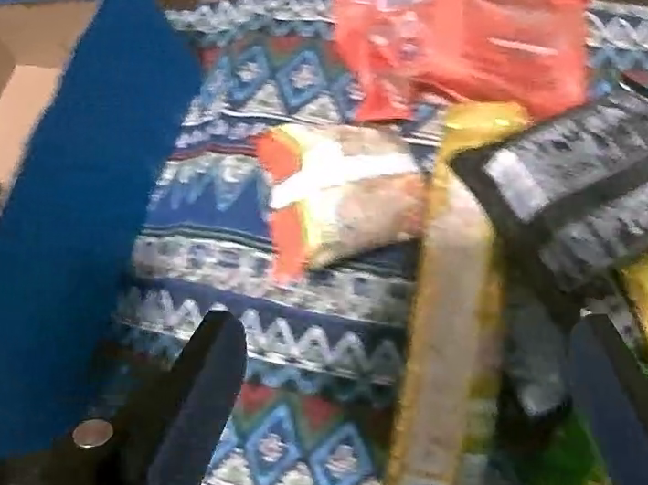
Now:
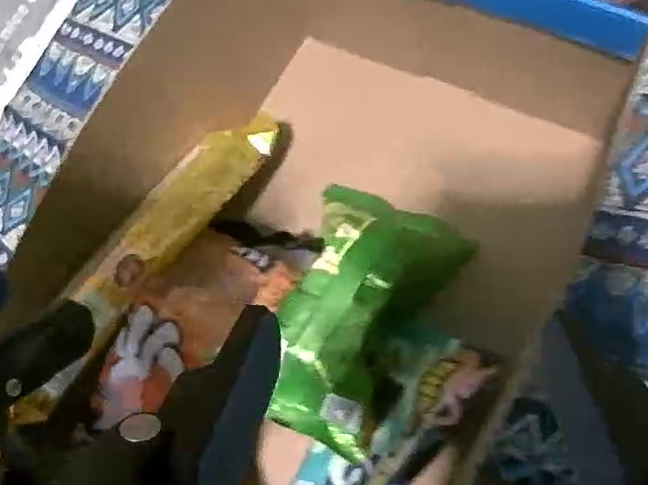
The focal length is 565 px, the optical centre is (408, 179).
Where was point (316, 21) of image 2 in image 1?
[16, 50]
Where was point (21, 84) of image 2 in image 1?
out of view
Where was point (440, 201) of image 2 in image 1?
hidden
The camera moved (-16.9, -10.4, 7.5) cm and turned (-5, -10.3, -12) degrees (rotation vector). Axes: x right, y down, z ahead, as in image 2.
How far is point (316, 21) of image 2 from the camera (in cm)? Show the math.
Same point in image 1: (16, 50)
Lens distortion: too large to triangulate
Estimated depth: about 33.9 cm
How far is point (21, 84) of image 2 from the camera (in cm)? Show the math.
Same point in image 1: out of view, so can't triangulate
Estimated depth: about 42.5 cm
